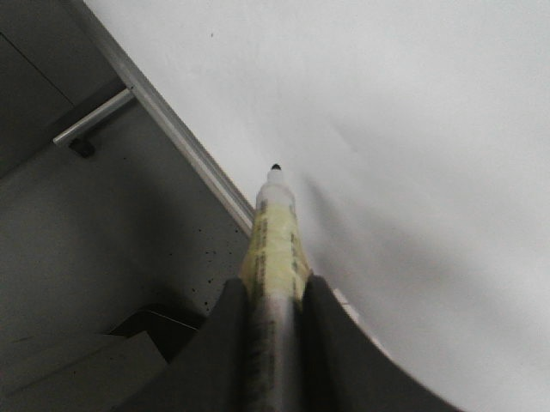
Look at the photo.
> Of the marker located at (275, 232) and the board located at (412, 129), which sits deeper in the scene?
the board
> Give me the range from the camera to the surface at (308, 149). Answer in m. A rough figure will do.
roughly 0.24 m
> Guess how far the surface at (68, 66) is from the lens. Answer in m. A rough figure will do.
roughly 1.05 m
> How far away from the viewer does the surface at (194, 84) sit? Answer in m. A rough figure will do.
roughly 0.29 m
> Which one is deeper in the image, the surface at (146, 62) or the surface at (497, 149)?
the surface at (146, 62)
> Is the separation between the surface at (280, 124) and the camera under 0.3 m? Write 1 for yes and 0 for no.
1
